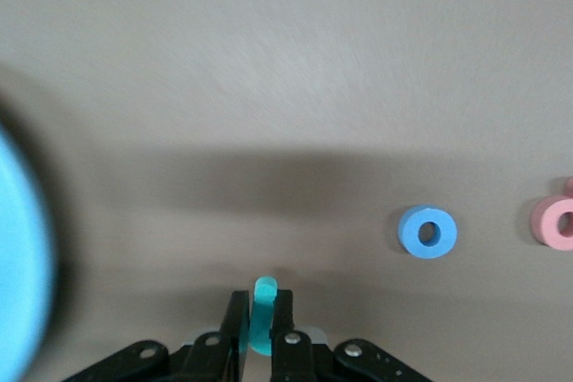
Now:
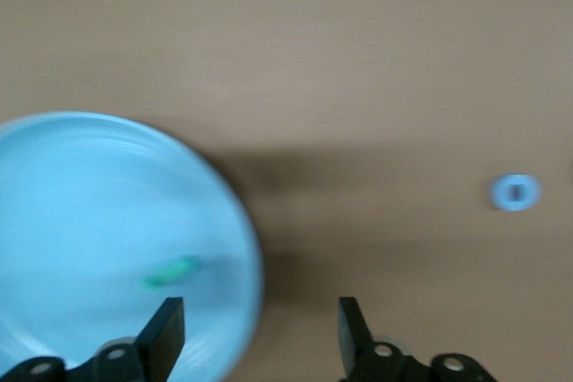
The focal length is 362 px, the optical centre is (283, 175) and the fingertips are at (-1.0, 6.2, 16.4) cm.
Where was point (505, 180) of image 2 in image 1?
[420, 214]
